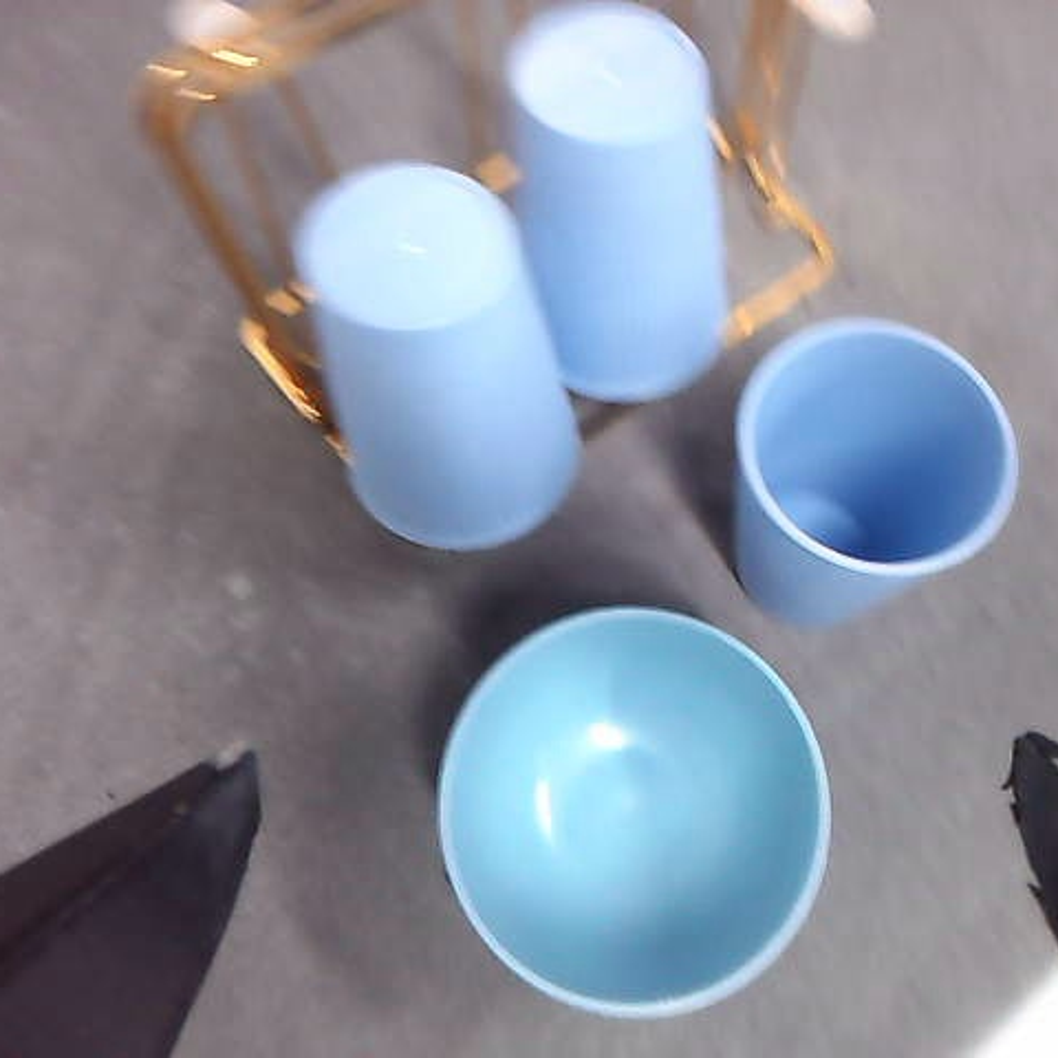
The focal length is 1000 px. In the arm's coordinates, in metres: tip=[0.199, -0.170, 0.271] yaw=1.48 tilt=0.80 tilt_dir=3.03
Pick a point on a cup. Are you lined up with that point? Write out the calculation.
Cup: at (878, 452)
Where the gripper would land, going straight down: (630, 917)
Error right in the image ≈ 0.090 m
Error up in the image ≈ 0.157 m
Image right, in the arm's axes = (cos(yaw), sin(yaw)) = (cos(1.48), sin(1.48)) = (0.091, 0.996)
Image up, in the arm's axes = (-sin(yaw), cos(yaw)) = (-0.996, 0.091)
Move = error right × image right + error up × image up = 0.090 × (0.091, 0.996) + 0.157 × (-0.996, 0.091) = (-0.148, 0.104) m
Goal = tip + move = (0.199, -0.170) + (-0.148, 0.104) = (0.051, -0.066) m
Distance to move = √((-0.148)² + 0.104²) = 0.181 m
Lined up (within 0.02 m)? 0.181 ≥ 0.02, so no
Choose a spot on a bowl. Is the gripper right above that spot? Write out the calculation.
Bowl: at (633, 781)
Where the gripper would land, going straight down: (630, 917)
Error right in the image ≈ 0.001 m
Error up in the image ≈ 0.046 m
Image right, in the arm's axes = (cos(yaw), sin(yaw)) = (cos(1.48), sin(1.48)) = (0.091, 0.996)
Image up, in the arm's axes = (-sin(yaw), cos(yaw)) = (-0.996, 0.091)
Move = error right × image right + error up × image up = 0.001 × (0.091, 0.996) + 0.046 × (-0.996, 0.091) = (-0.046, 0.005) m
Goal = tip + move = (0.199, -0.170) + (-0.046, 0.005) = (0.153, -0.165) m
Distance to move = √((-0.046)² + 0.005²) = 0.046 m
Lined up (within 0.02 m)? 0.046 ≥ 0.02, so no
